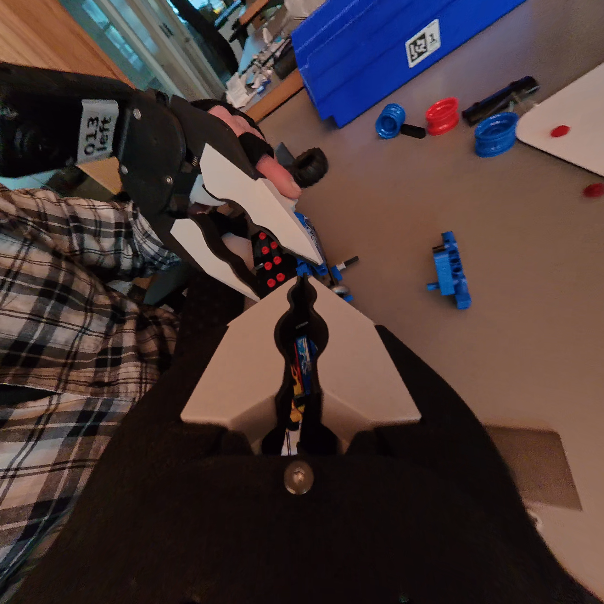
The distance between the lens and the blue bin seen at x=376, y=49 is 13.0 inches.
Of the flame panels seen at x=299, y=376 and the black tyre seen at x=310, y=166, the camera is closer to the flame panels.
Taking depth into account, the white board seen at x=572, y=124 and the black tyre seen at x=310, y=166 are 10.0 inches apart.
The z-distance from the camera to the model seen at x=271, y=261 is 7.3 inches.
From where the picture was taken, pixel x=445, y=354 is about 6.9 inches away.
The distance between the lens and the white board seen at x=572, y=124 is 8.1 inches.
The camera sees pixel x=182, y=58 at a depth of 149.3 inches.
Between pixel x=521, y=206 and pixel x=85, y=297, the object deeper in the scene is pixel x=85, y=297.
